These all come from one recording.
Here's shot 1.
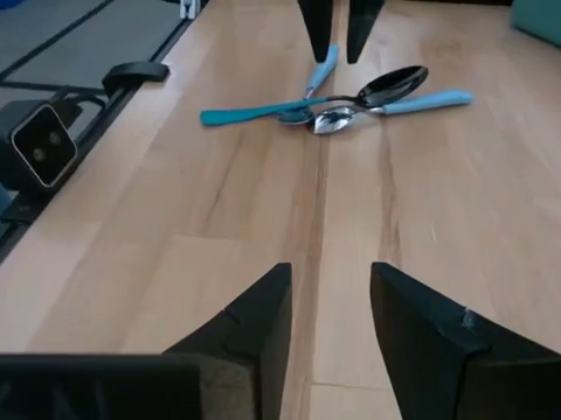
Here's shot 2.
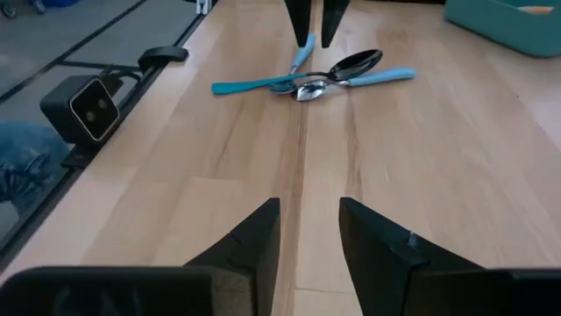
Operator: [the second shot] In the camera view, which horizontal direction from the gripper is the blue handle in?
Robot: Right
